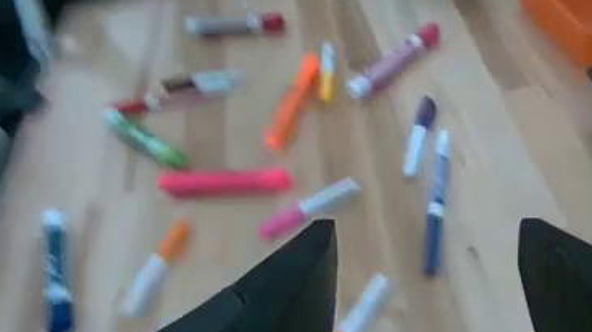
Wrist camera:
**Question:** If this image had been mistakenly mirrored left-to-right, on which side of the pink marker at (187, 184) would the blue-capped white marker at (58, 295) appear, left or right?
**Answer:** right

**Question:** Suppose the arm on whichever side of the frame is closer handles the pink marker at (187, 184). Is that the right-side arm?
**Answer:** no

